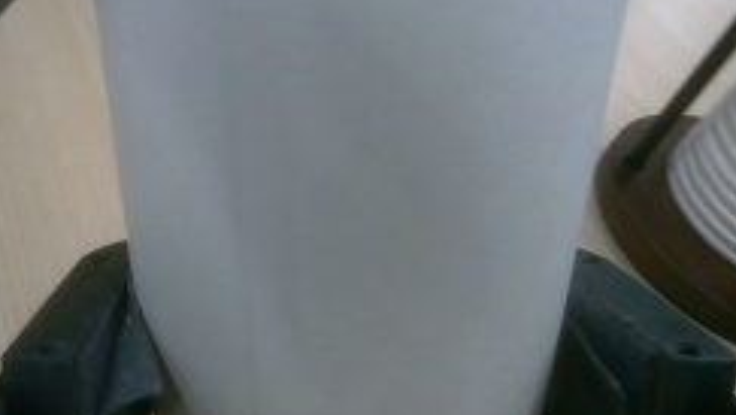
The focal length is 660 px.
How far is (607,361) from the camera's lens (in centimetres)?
7.3

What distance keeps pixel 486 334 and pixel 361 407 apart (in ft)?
0.043

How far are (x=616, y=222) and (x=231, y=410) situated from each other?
0.668ft

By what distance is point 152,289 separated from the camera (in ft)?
0.208

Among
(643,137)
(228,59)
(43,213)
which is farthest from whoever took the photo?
(643,137)

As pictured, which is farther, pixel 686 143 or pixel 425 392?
pixel 686 143

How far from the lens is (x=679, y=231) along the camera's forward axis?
0.774 feet

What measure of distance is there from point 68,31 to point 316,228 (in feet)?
0.715

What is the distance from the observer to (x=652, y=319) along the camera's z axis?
73 mm

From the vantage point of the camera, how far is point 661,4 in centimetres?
37.8

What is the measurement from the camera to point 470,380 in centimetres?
6.3

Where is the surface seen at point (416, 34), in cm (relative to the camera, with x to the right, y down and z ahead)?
(0.3, -1.2, 4.7)

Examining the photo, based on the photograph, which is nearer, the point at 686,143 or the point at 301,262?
the point at 301,262

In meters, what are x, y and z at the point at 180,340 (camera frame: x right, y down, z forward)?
(-0.019, 0.013, 0.063)

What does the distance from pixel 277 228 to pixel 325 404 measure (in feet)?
0.059

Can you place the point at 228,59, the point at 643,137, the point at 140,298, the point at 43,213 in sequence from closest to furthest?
the point at 228,59
the point at 140,298
the point at 43,213
the point at 643,137

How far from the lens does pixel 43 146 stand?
19.5 centimetres

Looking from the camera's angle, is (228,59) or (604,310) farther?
(604,310)

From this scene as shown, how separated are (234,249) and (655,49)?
0.333 m

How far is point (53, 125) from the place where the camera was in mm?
201

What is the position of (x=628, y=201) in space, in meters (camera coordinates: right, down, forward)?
(0.088, -0.002, 0.239)

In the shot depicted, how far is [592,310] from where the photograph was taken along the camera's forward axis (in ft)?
0.254

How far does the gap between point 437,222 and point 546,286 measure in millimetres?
17
